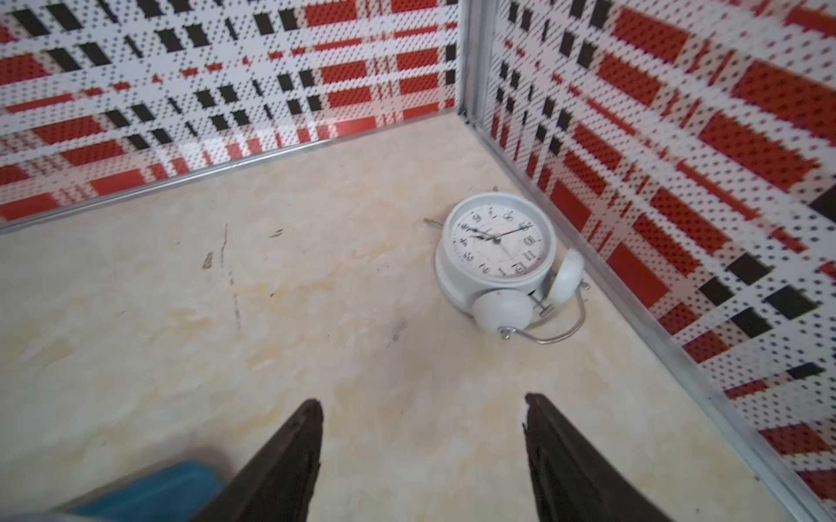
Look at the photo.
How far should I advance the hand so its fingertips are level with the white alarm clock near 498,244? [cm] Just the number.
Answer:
19.2
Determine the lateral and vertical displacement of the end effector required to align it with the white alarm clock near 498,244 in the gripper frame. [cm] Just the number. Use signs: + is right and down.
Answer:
(7.2, 2.7)
